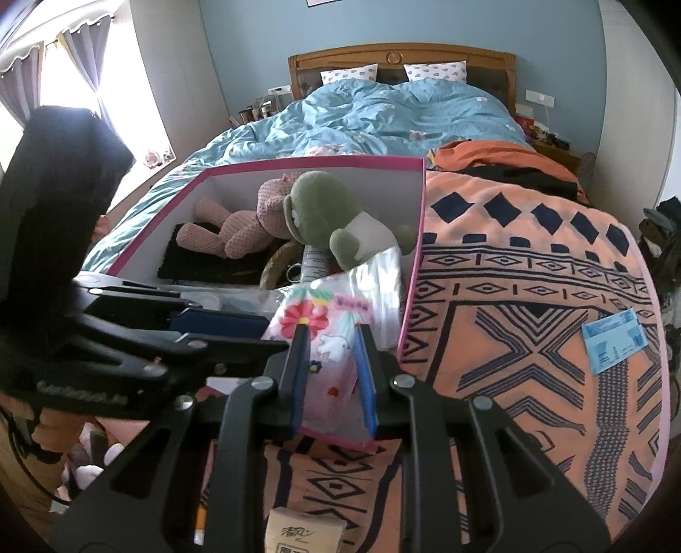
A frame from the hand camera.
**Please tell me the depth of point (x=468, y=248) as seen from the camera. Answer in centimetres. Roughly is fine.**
28 centimetres

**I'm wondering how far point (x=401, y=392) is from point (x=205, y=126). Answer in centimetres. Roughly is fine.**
294 centimetres

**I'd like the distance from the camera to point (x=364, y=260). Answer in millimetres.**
202 millimetres

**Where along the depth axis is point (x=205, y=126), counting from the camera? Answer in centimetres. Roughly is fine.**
222 centimetres

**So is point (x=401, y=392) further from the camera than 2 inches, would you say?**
Yes

